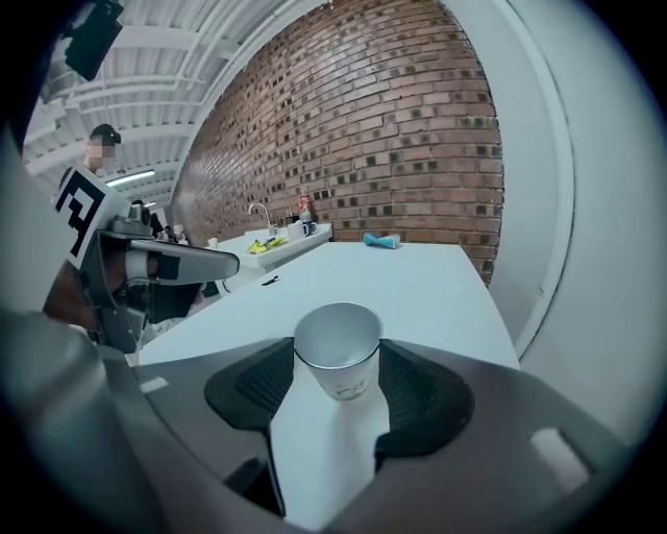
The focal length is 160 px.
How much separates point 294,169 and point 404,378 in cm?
108.1

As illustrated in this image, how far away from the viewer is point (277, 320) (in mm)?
269

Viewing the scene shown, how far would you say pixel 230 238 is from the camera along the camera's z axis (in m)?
1.70

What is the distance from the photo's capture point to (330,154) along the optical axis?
732 mm

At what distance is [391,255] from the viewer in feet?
1.66

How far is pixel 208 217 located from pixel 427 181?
2693 mm

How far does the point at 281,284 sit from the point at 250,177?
1.19 metres

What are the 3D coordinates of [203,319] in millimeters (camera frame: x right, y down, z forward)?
(-294, 125, 280)

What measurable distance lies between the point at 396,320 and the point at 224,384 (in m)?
0.24

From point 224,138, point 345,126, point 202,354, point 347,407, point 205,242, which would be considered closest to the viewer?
point 347,407

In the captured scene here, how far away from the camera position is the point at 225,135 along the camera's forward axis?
112.1 centimetres

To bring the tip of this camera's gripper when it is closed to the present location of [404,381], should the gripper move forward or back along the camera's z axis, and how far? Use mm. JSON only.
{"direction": "back", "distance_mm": 40}

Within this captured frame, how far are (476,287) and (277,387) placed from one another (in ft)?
1.25

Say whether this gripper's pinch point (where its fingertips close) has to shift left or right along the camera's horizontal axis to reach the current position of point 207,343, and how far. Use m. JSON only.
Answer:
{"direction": "left", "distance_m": 0.218}

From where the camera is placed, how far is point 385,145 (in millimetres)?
587

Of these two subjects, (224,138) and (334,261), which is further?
(224,138)

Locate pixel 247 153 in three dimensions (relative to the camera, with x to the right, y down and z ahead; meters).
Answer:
(-0.728, -0.909, 1.048)

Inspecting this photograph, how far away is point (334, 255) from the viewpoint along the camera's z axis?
1.903 feet

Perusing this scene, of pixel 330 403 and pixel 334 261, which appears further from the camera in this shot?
pixel 334 261

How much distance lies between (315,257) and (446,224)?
22.48 inches

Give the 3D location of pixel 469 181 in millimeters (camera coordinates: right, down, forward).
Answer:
(533, -325, 471)

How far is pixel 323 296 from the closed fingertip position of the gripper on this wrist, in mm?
223

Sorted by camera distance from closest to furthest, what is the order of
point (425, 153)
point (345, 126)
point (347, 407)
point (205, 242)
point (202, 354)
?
point (347, 407), point (202, 354), point (425, 153), point (345, 126), point (205, 242)

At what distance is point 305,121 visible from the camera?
714 millimetres

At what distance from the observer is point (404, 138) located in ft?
1.75

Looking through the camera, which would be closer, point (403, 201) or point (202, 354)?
point (202, 354)

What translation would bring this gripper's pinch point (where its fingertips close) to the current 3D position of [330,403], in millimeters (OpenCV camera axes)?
(2, 91, 25)
